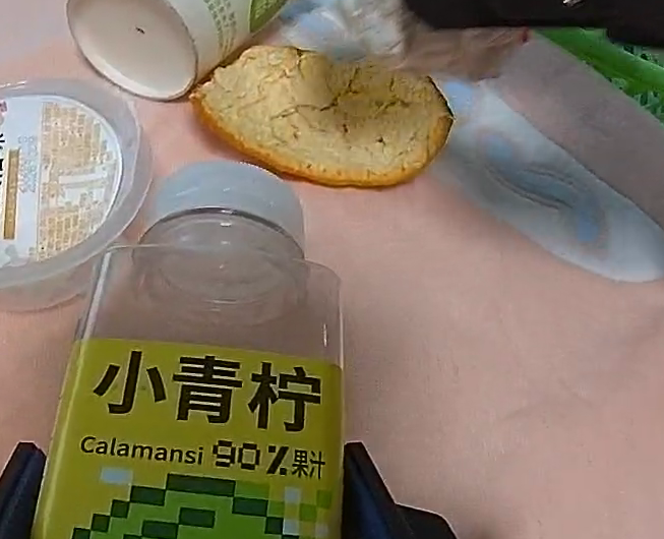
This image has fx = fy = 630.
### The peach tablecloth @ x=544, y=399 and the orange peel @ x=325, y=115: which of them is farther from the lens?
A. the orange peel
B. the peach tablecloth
A.

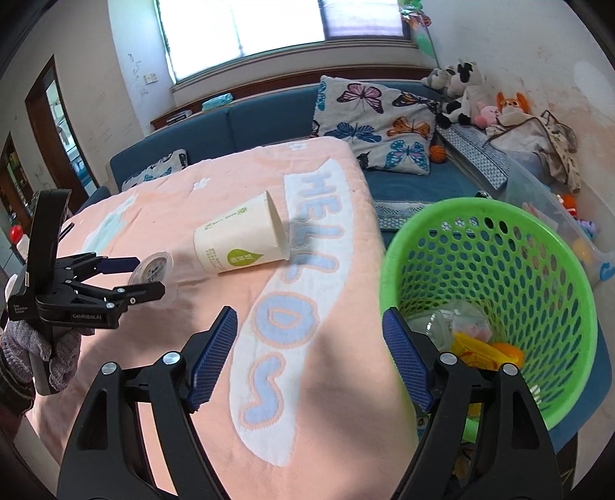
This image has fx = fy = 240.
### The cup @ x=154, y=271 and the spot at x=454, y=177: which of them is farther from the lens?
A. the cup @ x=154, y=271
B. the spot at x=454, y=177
B.

